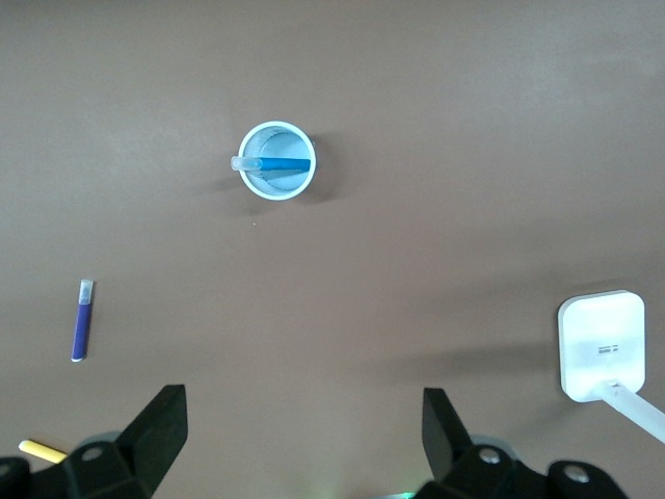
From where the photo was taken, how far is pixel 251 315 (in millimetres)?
604

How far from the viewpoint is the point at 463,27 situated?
52.2 centimetres

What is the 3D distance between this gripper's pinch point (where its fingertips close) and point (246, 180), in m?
0.350

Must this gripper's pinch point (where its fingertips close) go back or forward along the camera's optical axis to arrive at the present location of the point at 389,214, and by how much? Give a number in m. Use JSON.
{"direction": "forward", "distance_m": 0.408}

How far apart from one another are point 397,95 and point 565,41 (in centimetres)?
23.0

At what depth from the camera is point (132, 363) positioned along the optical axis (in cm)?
62.3

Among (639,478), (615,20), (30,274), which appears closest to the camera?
(615,20)

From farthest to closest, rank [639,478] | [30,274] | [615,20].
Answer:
[639,478] > [30,274] > [615,20]

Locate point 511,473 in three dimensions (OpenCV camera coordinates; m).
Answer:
(0.044, 0.055, 0.099)

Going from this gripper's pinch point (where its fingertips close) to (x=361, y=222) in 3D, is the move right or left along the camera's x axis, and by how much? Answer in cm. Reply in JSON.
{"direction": "right", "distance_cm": 4.8}

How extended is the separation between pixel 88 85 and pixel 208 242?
0.871 feet

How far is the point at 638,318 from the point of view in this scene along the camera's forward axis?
576mm

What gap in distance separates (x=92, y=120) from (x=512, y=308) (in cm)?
65.8

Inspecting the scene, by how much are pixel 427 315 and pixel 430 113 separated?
28.8cm

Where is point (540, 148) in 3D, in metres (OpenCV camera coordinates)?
(0.284, -0.142, 0.551)

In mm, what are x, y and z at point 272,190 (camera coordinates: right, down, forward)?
(-80, -77, 516)

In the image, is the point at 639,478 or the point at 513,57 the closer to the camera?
the point at 513,57

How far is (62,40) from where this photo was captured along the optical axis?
0.533 metres

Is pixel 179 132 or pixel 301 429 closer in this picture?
pixel 179 132

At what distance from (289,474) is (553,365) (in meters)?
0.455

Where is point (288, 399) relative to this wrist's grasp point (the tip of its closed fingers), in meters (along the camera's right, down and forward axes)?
(-0.063, 0.174, 0.467)

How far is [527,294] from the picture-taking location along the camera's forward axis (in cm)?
59.1

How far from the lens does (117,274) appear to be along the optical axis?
0.595m

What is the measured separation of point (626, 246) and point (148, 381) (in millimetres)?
746

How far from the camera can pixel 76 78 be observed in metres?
0.542

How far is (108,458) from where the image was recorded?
4.11 inches

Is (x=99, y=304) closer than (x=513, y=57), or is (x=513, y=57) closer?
(x=513, y=57)
